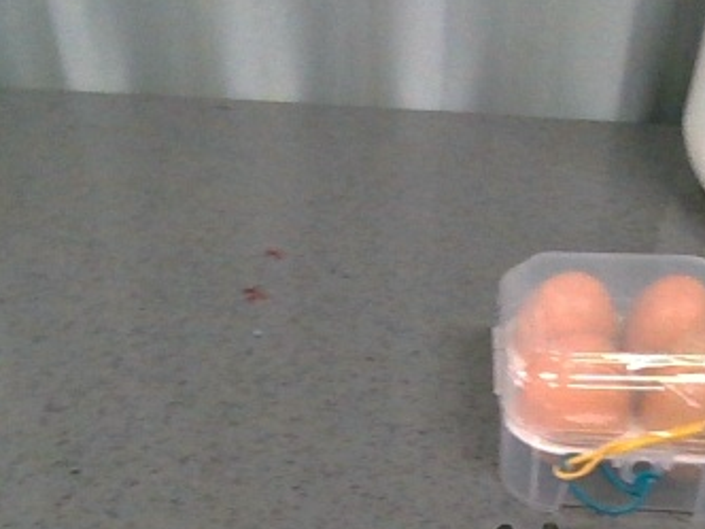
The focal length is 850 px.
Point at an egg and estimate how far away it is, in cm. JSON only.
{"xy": [570, 306], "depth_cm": 33.6}
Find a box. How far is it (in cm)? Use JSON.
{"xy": [635, 366], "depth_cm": 30.0}
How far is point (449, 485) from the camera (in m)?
0.332
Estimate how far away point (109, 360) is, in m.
0.392
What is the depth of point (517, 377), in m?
0.313
